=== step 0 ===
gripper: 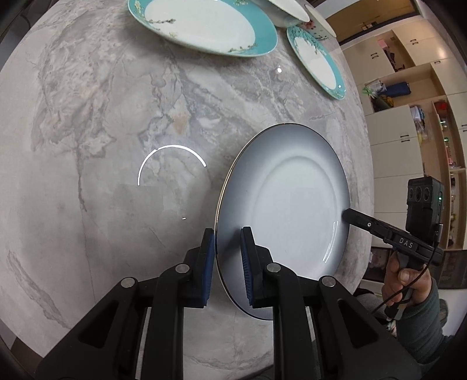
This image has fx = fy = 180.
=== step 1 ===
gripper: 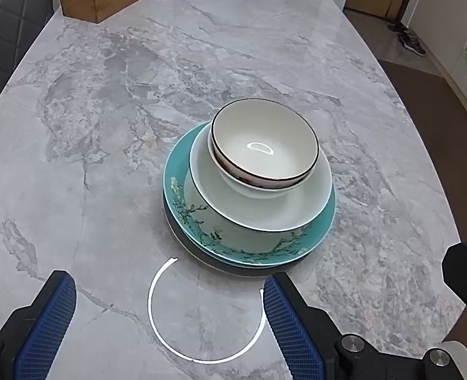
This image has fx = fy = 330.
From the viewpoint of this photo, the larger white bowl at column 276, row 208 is 348 millimeters away.
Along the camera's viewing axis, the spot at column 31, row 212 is 372 millimeters out.
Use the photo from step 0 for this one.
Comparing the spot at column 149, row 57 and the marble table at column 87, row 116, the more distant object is the spot at column 149, row 57.
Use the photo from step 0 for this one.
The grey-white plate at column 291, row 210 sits 145 millimeters from the camera.
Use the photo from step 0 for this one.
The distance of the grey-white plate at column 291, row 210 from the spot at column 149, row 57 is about 205 millimeters.
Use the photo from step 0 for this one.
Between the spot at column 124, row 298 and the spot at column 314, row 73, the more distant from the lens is the spot at column 314, row 73.
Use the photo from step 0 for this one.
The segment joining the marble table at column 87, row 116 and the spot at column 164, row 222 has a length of 117 millimeters.
